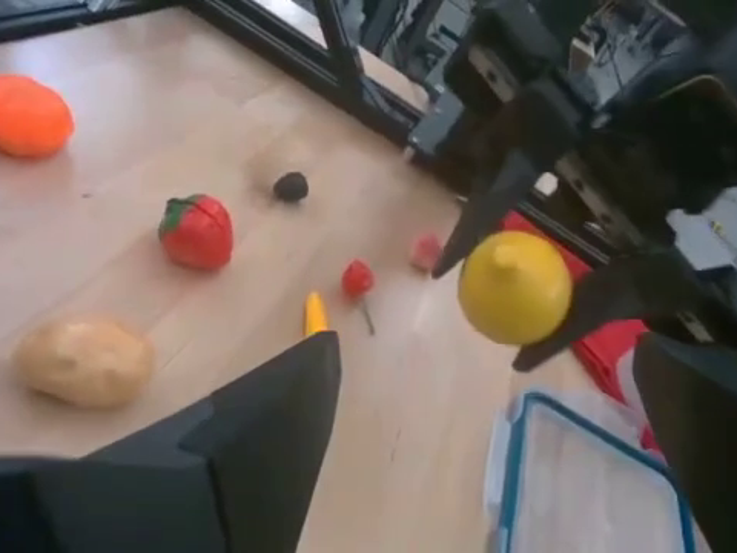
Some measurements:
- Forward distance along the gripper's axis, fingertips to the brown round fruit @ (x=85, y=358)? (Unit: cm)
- That'd be 10.2 cm.
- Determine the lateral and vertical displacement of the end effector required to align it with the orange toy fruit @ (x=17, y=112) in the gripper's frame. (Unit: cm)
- The alignment correction needed for the orange toy fruit @ (x=17, y=112) in the gripper frame is 26.0 cm left and 4.2 cm up.
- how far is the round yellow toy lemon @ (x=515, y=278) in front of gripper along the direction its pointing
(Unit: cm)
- 7.5 cm in the pointing direction.
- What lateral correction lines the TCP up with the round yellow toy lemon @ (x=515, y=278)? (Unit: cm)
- I'd say 2.0 cm right.
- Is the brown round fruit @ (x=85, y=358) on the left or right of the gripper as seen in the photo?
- Left, I think.
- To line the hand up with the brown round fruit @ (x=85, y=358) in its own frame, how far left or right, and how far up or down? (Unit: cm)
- The gripper should go 16.8 cm left and 5.9 cm down.
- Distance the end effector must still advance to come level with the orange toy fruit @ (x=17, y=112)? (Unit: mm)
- 217 mm forward.
